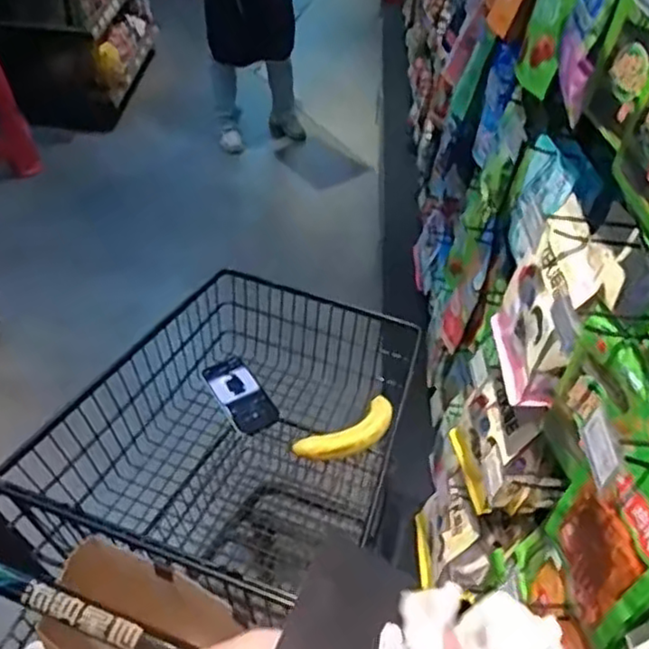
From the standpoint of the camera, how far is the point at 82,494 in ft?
3.217

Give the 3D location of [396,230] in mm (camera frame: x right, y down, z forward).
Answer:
(261, -336, 2476)

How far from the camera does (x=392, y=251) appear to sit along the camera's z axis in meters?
2.422

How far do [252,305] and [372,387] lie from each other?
0.824 feet

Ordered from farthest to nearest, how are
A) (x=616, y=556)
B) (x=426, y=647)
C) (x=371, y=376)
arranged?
1. (x=371, y=376)
2. (x=616, y=556)
3. (x=426, y=647)

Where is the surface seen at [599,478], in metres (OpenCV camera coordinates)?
(0.244, 0.137, 0.595)

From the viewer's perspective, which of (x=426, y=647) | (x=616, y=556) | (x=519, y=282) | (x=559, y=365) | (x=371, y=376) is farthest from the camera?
(x=371, y=376)

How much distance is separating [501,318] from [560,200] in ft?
0.714

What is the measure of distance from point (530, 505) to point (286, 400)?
0.465 meters

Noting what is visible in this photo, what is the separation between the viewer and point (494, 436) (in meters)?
1.129

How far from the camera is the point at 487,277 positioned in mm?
1366

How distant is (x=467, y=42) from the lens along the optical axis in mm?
1650

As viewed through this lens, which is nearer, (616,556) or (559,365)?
(616,556)

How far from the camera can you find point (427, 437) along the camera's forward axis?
1.606 m

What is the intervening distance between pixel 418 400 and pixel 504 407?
0.453m

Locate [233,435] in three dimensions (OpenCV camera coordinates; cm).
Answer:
(-15.0, 18.4, 113.5)

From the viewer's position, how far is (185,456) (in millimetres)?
1099

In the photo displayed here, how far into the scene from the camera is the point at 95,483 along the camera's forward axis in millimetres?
1001

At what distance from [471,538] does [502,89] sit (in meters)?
0.856

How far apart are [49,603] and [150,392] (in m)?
0.494

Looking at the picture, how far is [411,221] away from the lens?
2.449 metres

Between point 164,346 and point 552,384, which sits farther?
point 164,346

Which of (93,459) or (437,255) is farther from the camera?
(437,255)
